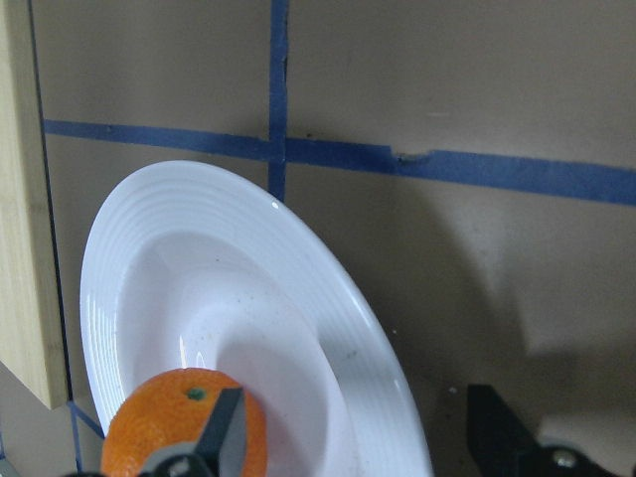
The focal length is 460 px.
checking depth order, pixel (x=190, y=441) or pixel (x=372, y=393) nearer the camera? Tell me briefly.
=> Of pixel (x=372, y=393) and pixel (x=190, y=441), the one nearer the lens is pixel (x=372, y=393).
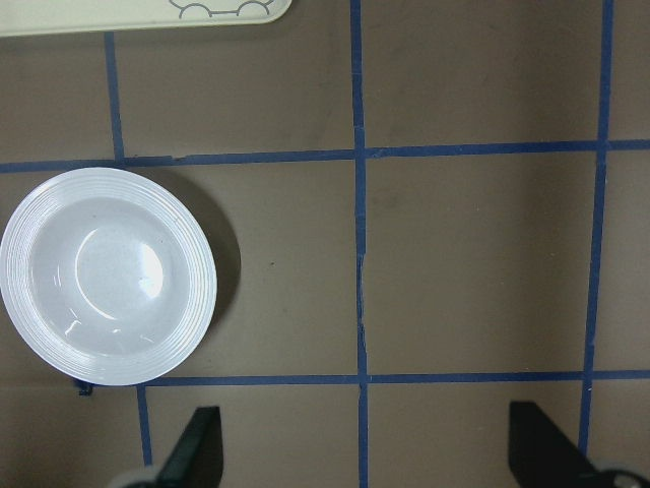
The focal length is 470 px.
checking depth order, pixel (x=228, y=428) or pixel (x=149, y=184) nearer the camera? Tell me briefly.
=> Of pixel (x=149, y=184) and pixel (x=228, y=428), the one nearer the lens is pixel (x=149, y=184).
